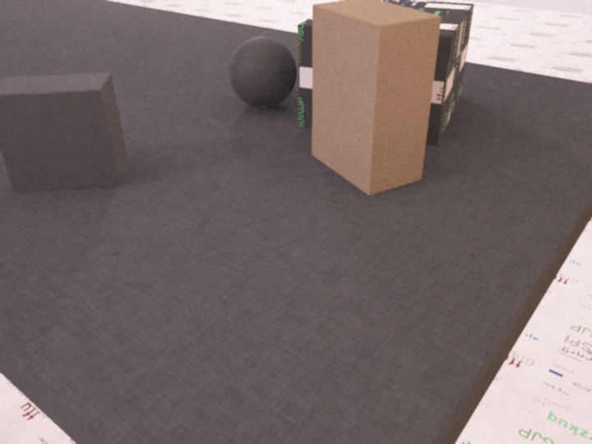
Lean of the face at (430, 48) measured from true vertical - 0°
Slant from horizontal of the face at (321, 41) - 90°
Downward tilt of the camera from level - 32°
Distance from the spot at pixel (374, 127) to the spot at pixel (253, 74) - 0.180 m
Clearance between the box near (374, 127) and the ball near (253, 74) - 0.092 m
